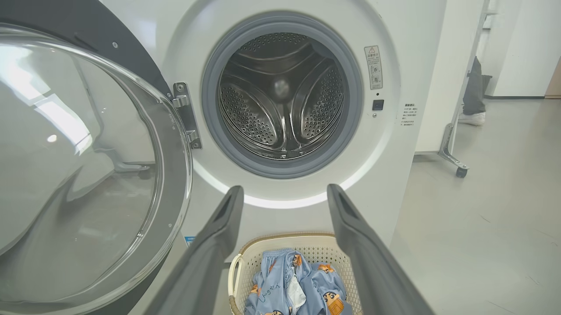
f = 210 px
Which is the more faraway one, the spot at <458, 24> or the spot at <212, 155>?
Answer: the spot at <458, 24>
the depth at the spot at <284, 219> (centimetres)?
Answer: approximately 53.6 centimetres
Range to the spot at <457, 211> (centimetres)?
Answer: approximately 85.7 centimetres
